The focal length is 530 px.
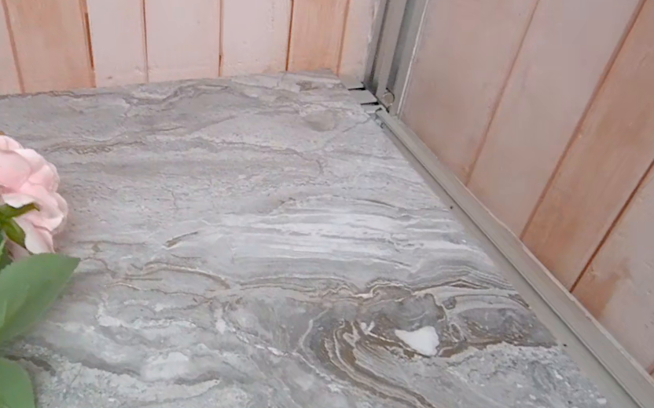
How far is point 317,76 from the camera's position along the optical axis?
0.53 m

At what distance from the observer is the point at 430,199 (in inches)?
15.60

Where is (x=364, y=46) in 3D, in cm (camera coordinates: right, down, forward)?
(2.7, -13.4, 53.8)

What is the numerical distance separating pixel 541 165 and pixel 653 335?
0.402ft

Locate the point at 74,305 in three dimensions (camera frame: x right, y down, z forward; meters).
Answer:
(-0.137, 0.051, 0.262)

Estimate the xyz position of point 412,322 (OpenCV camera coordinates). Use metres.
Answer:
(0.043, 0.060, 0.296)

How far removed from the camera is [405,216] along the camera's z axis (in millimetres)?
375

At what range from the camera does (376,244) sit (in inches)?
13.59

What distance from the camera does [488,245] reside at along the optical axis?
1.221ft

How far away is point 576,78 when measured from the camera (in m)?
0.39

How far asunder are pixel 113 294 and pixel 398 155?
0.814ft

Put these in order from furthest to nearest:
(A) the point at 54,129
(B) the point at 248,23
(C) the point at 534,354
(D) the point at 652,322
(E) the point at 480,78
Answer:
1. (B) the point at 248,23
2. (E) the point at 480,78
3. (A) the point at 54,129
4. (D) the point at 652,322
5. (C) the point at 534,354

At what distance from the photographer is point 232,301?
285 millimetres

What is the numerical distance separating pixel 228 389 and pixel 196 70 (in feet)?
1.06

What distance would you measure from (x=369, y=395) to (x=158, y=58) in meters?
0.34

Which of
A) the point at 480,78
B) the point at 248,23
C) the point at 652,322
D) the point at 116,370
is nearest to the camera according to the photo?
the point at 116,370

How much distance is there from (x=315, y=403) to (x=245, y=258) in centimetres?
10.3

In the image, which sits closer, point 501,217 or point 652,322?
point 652,322

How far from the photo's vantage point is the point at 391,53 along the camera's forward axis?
0.52m

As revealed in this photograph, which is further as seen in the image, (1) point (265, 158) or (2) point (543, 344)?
(1) point (265, 158)

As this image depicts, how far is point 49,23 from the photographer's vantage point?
0.42m

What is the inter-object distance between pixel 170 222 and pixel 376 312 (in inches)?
5.51

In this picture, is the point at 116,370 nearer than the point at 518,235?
Yes
